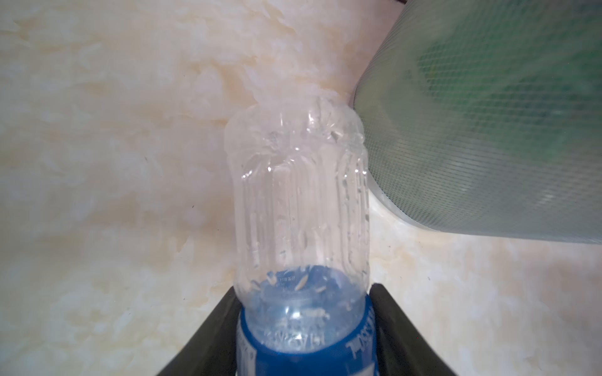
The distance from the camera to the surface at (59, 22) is 18.1 centimetres.
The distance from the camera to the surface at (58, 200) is 15.6 centimetres.
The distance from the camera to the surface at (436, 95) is 12.8 centimetres.
